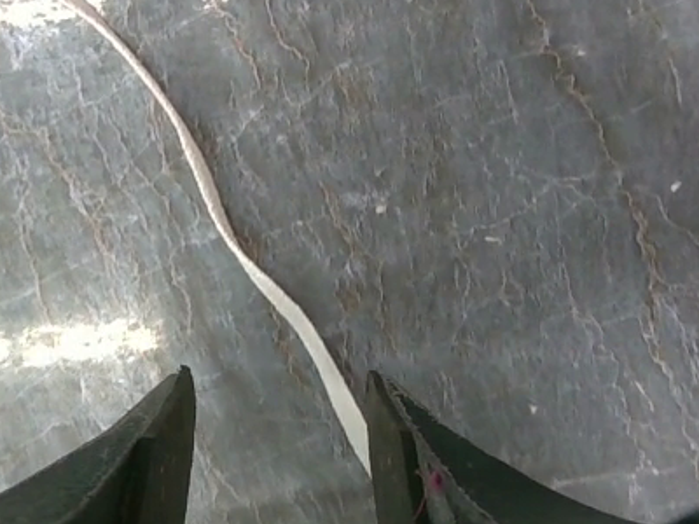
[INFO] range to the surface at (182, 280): 161 mm.
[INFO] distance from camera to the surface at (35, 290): 158 mm.
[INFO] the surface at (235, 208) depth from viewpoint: 160 mm.
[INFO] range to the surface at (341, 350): 168 mm.
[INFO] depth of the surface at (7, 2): 148 mm.
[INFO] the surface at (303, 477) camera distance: 172 mm.
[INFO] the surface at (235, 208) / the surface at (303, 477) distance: 70 mm.
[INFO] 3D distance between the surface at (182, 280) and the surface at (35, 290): 36 mm.
